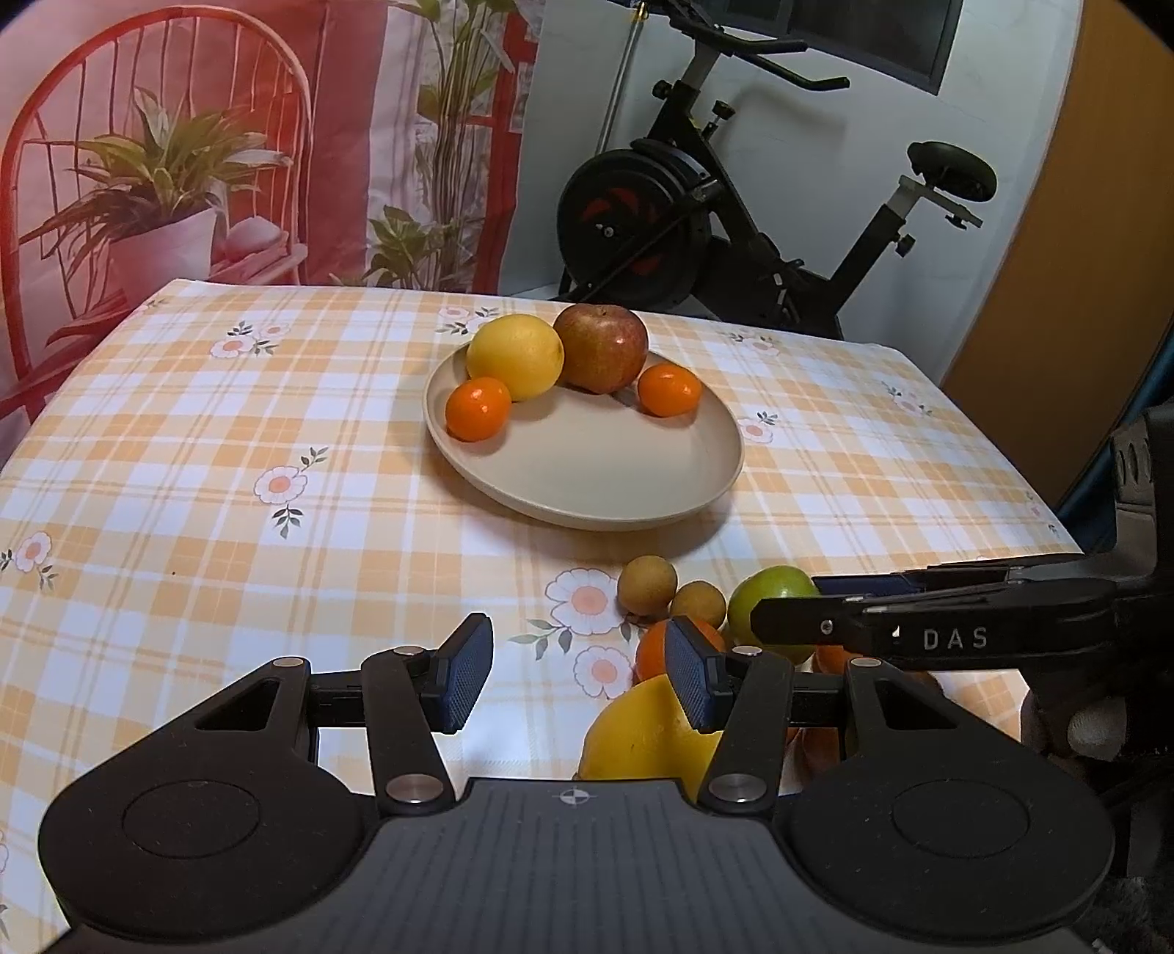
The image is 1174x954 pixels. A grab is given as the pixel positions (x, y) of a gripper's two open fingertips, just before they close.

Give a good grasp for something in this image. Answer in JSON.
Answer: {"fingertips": [[390, 433], [539, 429]]}

